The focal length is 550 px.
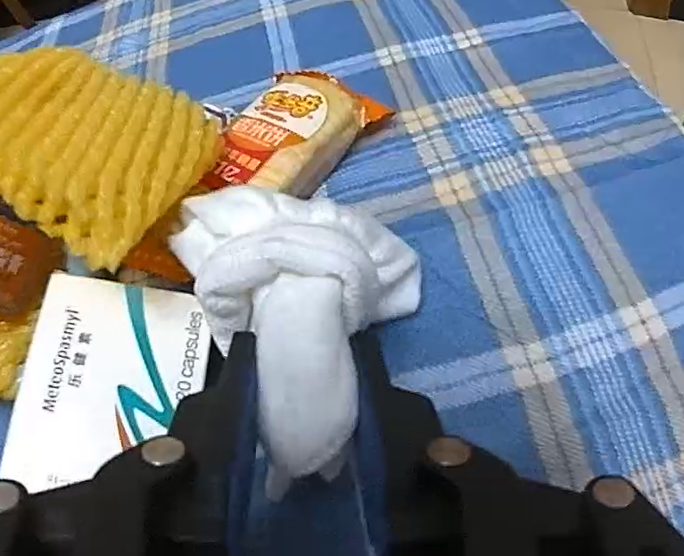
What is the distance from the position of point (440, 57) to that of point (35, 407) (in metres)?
0.20

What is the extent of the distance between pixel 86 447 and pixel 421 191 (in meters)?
0.13

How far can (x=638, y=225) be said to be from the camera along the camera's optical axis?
0.527 ft

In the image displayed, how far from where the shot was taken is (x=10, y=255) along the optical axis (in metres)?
0.15

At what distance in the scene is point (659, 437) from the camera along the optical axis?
0.12 m

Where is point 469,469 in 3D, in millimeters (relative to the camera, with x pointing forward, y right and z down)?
(78, 19, 29)

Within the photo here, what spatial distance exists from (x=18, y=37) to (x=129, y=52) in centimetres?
13.4

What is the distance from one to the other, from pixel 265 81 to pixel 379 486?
0.20 meters

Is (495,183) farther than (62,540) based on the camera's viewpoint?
Yes

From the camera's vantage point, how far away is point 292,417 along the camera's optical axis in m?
0.10

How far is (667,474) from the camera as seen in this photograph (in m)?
0.12

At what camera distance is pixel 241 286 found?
12.3 centimetres

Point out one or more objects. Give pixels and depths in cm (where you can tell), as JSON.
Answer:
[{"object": "yellow net", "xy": [59, 145]}, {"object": "white rag", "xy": [309, 305], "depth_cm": 11.5}]

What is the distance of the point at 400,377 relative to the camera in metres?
0.15

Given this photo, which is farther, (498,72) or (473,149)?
(498,72)

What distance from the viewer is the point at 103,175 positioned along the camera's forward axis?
0.12 m

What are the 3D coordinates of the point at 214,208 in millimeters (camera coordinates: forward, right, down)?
(137, -33, -18)

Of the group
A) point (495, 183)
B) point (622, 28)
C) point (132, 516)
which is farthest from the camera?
point (622, 28)
